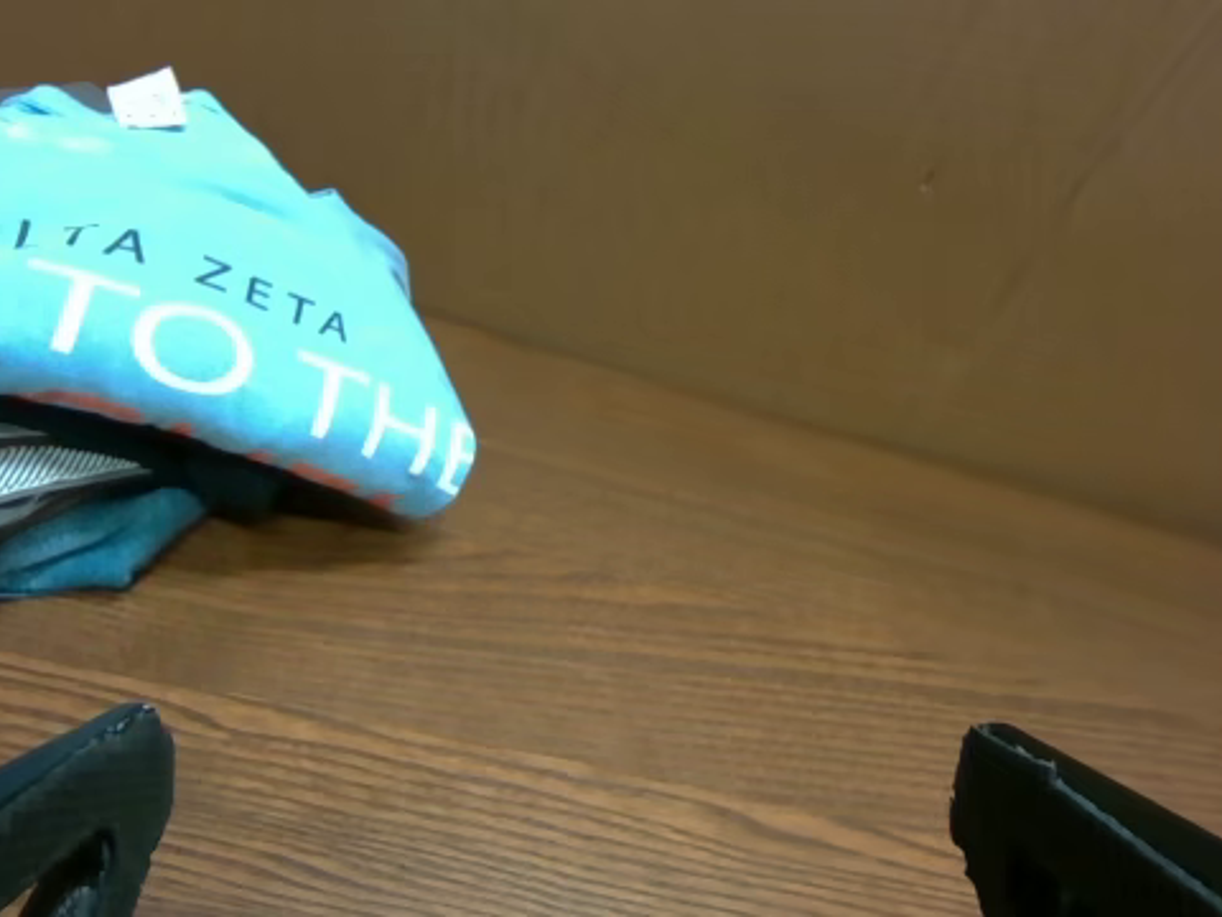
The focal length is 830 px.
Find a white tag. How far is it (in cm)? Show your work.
Position in the image: (146, 100)
Endpoints: (116, 115), (179, 94)
Size in the image = sqrt((179 - 116)**2 + (115 - 94)**2) = 66 px
Actual size ~ 2.7 cm
Depth = focal length * actual size / size in the image = 830 * 2.7 / 66 = 34.0 cm
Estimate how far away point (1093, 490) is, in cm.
70.3
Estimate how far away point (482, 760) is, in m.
0.296
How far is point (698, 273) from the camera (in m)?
0.588
